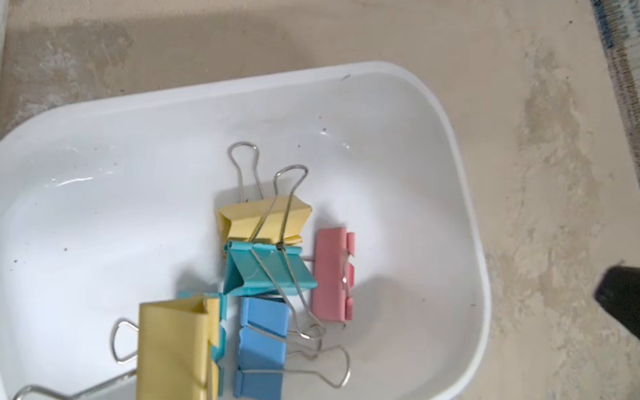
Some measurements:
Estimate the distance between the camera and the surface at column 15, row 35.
Roughly 190 millimetres.
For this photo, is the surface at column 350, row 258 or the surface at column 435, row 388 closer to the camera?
The surface at column 435, row 388.
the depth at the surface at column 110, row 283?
Roughly 202 millimetres.
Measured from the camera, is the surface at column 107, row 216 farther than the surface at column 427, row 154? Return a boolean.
False
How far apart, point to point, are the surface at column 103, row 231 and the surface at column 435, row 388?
Roughly 183 millimetres.
